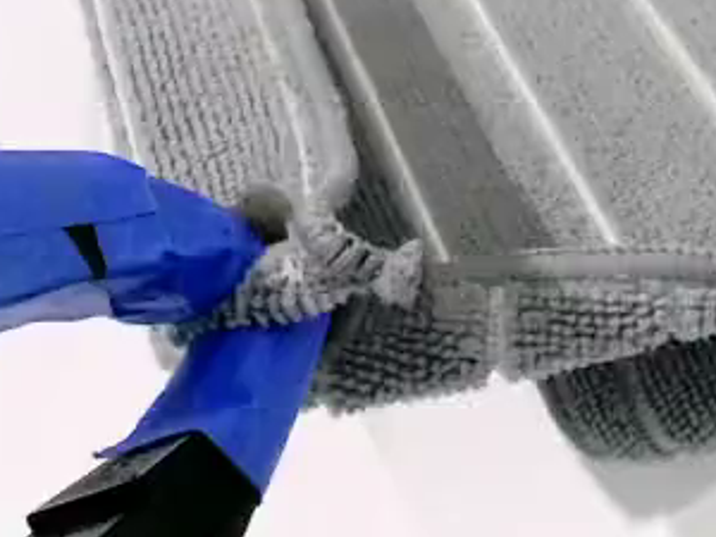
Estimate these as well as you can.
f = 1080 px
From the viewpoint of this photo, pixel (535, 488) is 21.8 cm away.
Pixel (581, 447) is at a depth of 20.7 cm.
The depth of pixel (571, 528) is 21.2 cm.
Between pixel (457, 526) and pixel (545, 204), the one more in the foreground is pixel (545, 204).
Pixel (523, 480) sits 22.0 cm from the camera.
